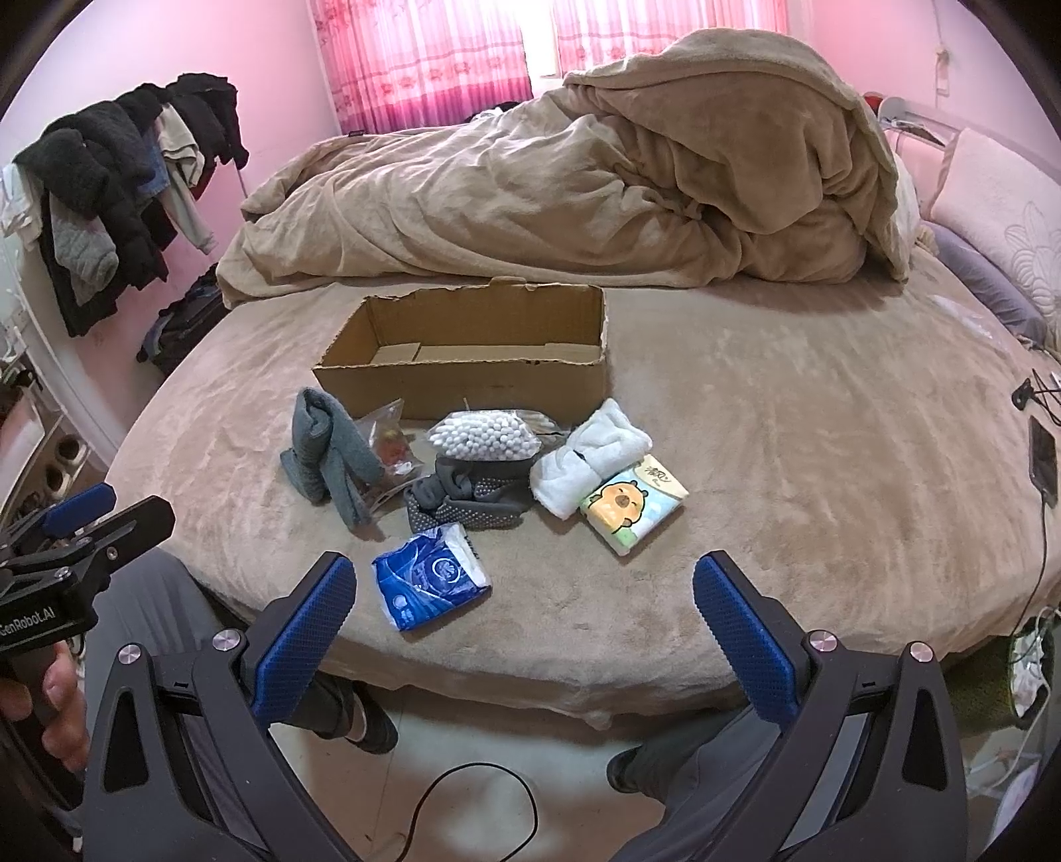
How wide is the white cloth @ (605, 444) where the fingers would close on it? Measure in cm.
4.0
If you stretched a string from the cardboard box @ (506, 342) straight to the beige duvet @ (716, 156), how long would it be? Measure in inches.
13.5
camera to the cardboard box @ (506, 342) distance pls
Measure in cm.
41.9
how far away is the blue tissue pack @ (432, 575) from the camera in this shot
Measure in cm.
25.8
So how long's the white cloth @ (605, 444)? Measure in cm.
8.8
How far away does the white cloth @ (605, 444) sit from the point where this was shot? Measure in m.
0.284
